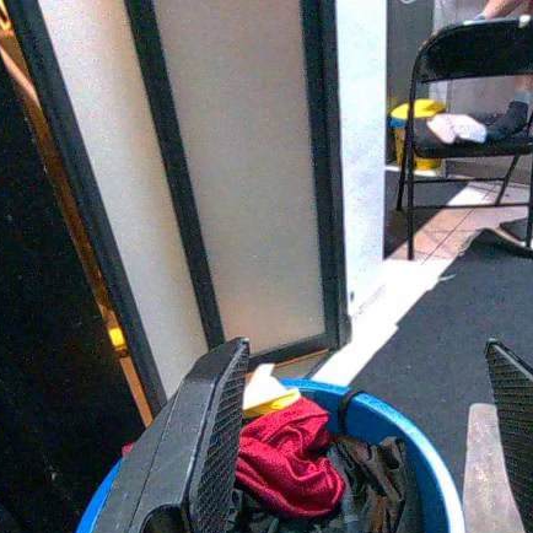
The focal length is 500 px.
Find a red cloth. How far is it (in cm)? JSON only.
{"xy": [284, 467], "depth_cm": 42.2}
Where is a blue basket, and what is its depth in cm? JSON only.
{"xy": [373, 420], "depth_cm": 48.7}
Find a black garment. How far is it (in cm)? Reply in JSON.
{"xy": [380, 473], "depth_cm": 46.5}
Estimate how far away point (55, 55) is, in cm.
72.4
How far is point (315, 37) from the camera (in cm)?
95.0
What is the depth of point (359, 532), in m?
0.46
